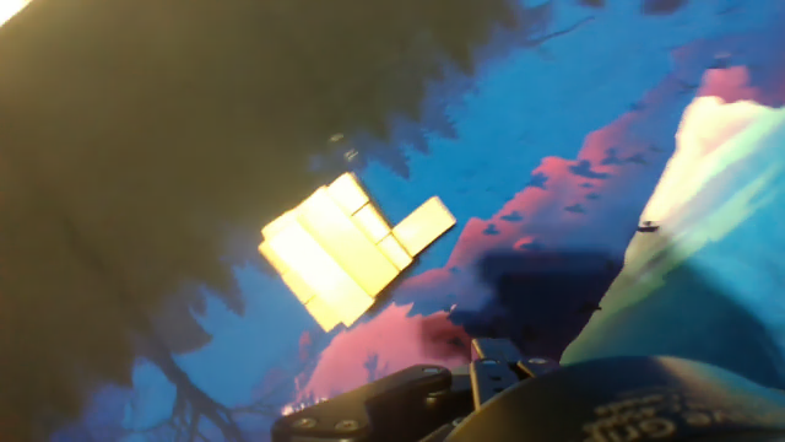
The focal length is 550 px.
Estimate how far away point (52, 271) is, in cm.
44.1
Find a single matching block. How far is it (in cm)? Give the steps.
Position in the image: (425, 226)
Opposite edges: (412, 211), (434, 239)
Span in pixels = sqrt((434 - 412)^2 + (239 - 211)^2) = 36 px
Physical span: about 2.6 cm
Distance = focal length * physical span / span in pixels = 550 * 2.6 / 36 = 39.7 cm
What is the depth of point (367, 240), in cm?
36.4
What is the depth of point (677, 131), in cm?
43.9
